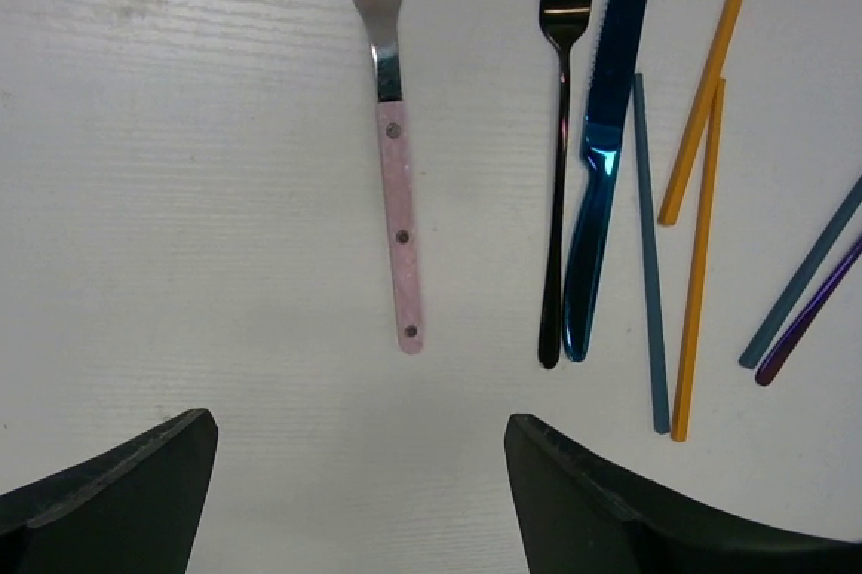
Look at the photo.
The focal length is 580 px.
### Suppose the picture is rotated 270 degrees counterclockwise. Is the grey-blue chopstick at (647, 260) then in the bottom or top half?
Bottom

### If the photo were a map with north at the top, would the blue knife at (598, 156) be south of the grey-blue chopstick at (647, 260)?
No

